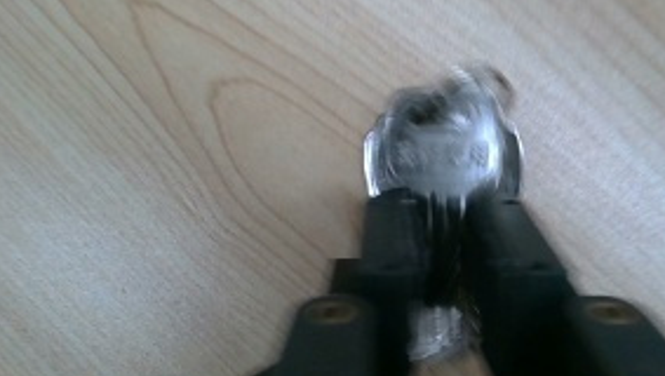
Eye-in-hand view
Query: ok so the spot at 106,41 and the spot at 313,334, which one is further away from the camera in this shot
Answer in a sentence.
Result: The more distant is the spot at 106,41.
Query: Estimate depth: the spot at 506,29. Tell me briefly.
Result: 0.112 m or so.
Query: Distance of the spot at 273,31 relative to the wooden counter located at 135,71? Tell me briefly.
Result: approx 0.034 m
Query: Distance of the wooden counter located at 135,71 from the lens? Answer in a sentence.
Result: I'd say 0.126 m.
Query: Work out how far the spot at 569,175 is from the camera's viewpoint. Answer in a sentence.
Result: It's 0.109 m away.
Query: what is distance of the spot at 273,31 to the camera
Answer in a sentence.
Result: The depth is 0.121 m.
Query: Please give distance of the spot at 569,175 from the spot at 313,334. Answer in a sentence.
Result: I get 0.075 m.
